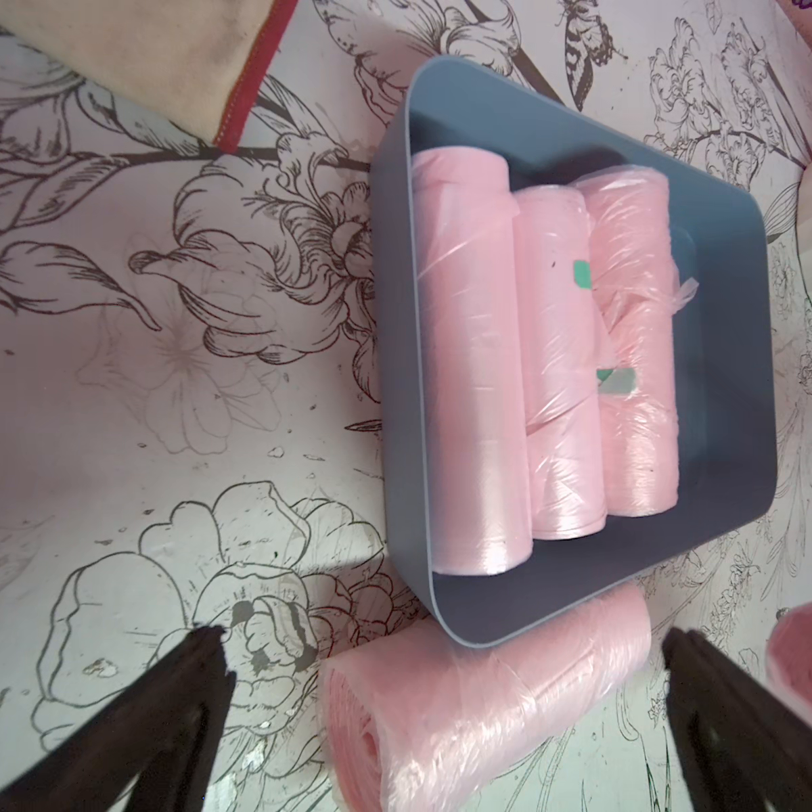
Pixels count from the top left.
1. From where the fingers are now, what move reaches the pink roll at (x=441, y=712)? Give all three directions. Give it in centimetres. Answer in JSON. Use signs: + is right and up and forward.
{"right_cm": -0.3, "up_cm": -5.1, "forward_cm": 1.9}
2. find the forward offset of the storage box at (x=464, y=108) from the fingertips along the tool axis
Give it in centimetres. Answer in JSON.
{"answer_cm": 13.5}
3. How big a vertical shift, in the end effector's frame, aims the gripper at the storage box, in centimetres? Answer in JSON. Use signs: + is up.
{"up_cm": 10.2}
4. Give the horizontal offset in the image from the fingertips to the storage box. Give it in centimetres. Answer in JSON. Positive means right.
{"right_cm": 0.5}
